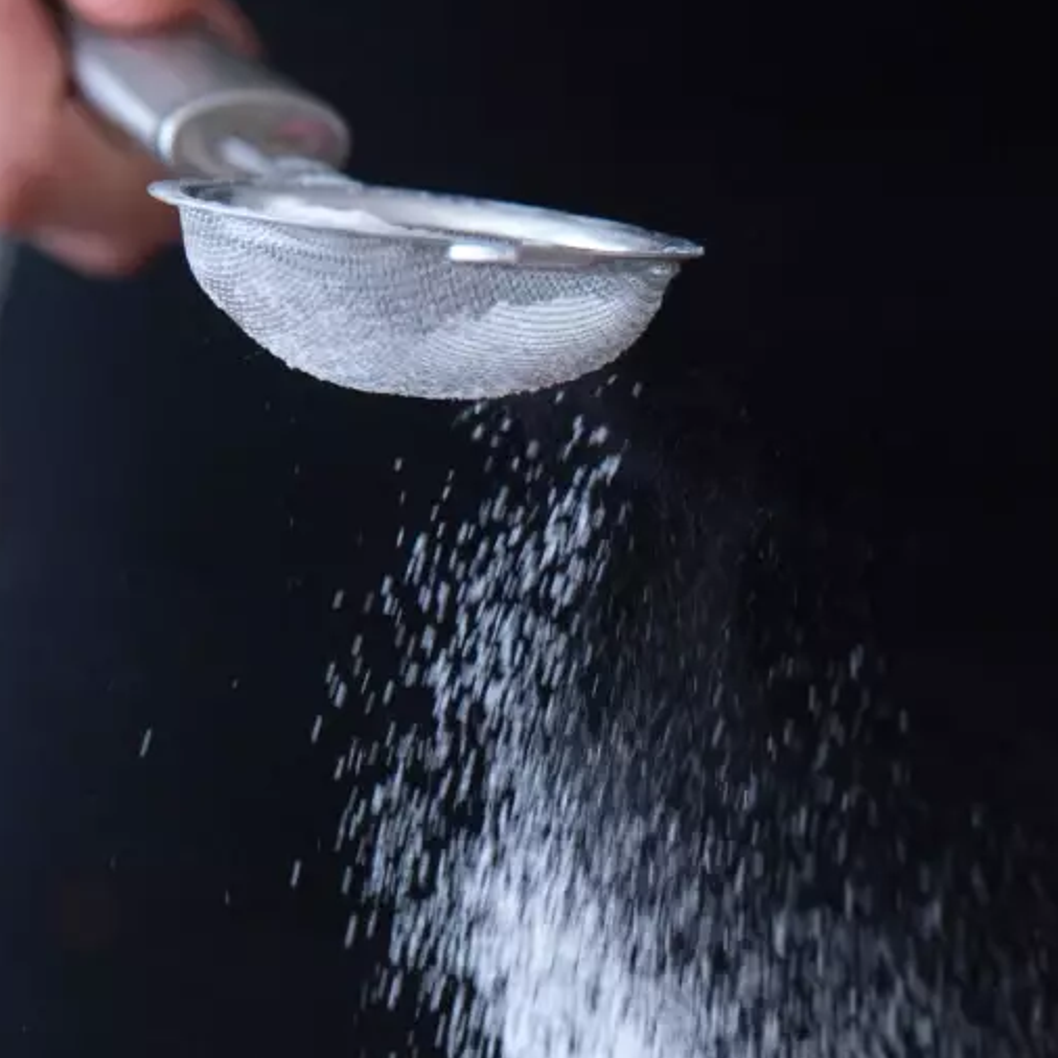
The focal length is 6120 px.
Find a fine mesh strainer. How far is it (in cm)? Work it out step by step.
Position in the image: (360, 235)
Edges: (70, 65), (607, 356)
Size in pixels = √((607 − 70)² + (356 − 65)²) = 611 px
Real size ≈ 8.2 cm
Distance = focal length × real size ÷ size in pixels = 6120 × 8.2 ÷ 611 = 82.1 cm
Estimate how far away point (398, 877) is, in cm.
81.3
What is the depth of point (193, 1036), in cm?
84.2
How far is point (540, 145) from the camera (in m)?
1.147
